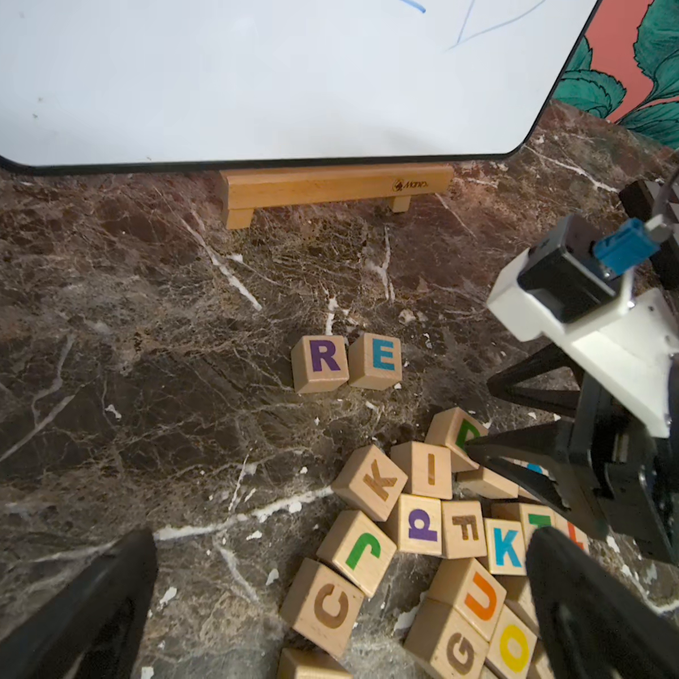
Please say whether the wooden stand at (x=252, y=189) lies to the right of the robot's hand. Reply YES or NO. NO.
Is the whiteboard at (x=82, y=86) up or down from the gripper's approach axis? up
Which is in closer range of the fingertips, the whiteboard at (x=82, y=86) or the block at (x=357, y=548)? block
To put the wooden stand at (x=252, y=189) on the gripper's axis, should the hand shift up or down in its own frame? up
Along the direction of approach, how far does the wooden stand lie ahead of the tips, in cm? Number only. 18.9
